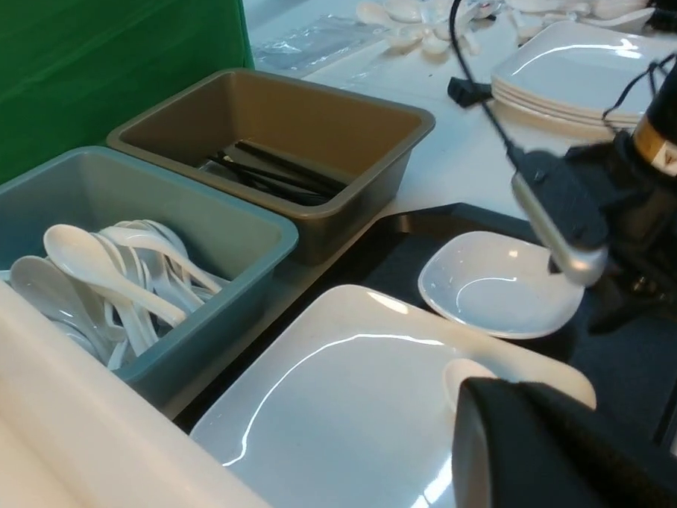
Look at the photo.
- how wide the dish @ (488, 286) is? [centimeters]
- About 12.6 cm.
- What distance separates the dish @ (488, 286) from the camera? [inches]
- Around 24.0 in.
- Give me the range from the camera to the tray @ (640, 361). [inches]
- I'd estimate 21.0 in.
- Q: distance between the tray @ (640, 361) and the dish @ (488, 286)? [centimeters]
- approx 13.2 cm
